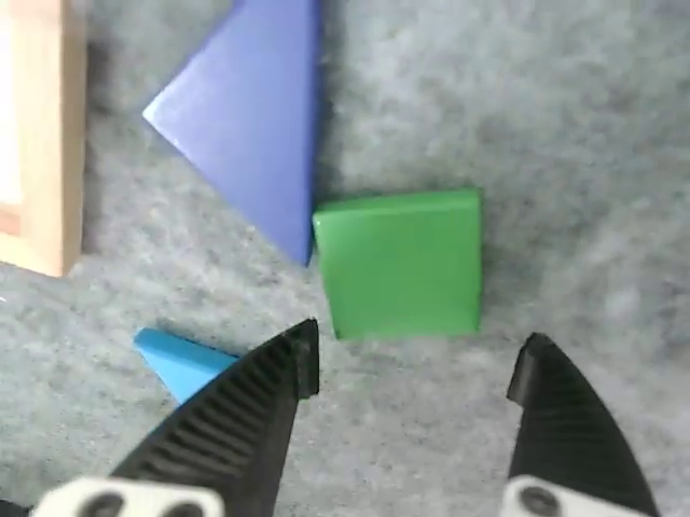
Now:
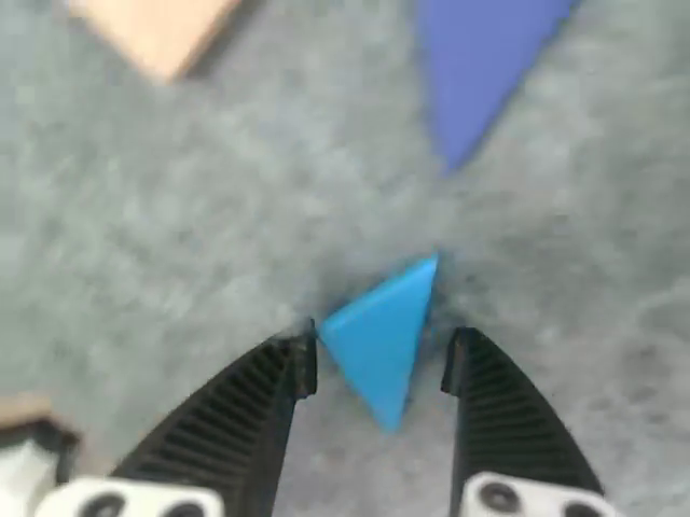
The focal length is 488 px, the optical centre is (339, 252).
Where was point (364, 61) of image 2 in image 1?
[194, 202]
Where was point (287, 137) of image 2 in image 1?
[171, 270]
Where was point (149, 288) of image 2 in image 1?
[141, 389]
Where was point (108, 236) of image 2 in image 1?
[96, 364]
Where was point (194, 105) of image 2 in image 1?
[97, 269]
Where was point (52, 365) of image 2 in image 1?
[112, 447]
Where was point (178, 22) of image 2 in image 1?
[42, 237]
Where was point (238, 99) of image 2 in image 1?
[123, 256]
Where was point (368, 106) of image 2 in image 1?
[216, 231]
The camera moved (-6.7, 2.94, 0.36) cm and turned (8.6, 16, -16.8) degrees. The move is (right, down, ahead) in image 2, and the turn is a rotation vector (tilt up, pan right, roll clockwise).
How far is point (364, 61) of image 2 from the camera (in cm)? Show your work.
In image 1: (194, 202)
Lens distortion: small
Without the rotation = (194, 202) rotated by (-8.6, -16, 16.8) degrees = (46, 207)
Shift in x = 46 - 364 = -318 px
Pixels from centre = 46 - 339 = -293 px
Depth = (focal length * move right - pixels from centre * move ahead) / shift = (488 * (-6.7) - (-293) * 0.36) / (-318) = (-3269.6 - (-105.48)) / (-318) = -3164.12 / (-318) = 10.0 cm
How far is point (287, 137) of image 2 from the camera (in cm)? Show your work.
In image 1: (171, 270)
Lens distortion: small
Without the rotation = (171, 270) rotated by (-8.6, -16, 16.8) degrees = (-13, 272)
Shift in x = -13 - 287 = -300 px
Pixels from centre = -13 - 339 = -352 px
Depth = (focal length * move right - pixels from centre * move ahead) / shift = (488 * (-6.7) - (-352) * 0.36) / (-300) = (-3269.6 - (-126.72)) / (-300) = -3142.88 / (-300) = 10.5 cm
